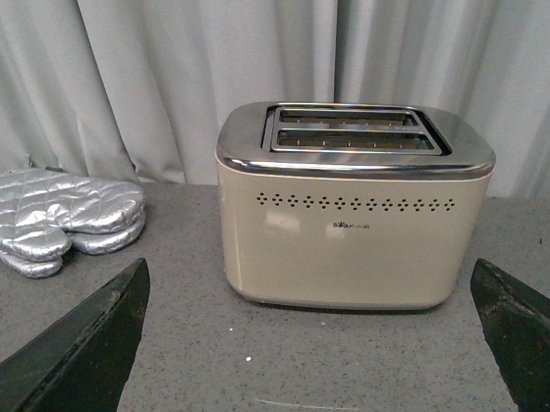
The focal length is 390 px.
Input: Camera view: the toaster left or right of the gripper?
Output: right
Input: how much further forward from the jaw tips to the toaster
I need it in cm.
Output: roughly 20.4 cm
